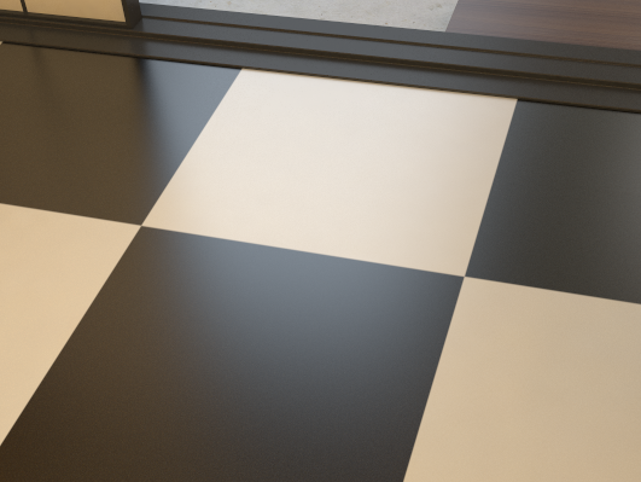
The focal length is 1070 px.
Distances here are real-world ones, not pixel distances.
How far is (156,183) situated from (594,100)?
0.98 metres

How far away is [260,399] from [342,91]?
929mm

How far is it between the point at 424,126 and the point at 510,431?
853 millimetres

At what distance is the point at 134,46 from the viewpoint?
2.68m

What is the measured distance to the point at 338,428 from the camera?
1739mm

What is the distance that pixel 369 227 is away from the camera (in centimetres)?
211

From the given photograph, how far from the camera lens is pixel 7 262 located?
6.90ft

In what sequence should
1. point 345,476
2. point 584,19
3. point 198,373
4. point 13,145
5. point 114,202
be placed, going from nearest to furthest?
point 345,476
point 198,373
point 114,202
point 13,145
point 584,19

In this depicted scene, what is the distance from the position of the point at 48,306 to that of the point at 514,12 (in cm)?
144

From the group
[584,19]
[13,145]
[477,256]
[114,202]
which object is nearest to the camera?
[477,256]

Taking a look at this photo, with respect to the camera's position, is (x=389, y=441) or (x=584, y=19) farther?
(x=584, y=19)

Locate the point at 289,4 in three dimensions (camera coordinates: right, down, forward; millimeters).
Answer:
(-90, -678, 3064)

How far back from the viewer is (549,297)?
1.93 metres

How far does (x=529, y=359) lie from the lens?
1.82 m

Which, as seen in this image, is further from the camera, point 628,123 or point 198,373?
point 628,123

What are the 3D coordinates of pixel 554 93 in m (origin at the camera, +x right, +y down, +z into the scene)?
(0.53, -0.33, 2.40)

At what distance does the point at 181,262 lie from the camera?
2.07 m

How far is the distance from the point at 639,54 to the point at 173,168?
3.65 feet

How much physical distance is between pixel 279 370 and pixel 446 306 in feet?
1.08

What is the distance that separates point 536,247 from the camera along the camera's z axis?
2033mm

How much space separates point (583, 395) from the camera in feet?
5.76

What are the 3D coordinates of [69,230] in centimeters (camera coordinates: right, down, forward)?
(-51, -2, 217)

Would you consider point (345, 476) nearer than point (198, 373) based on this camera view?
Yes
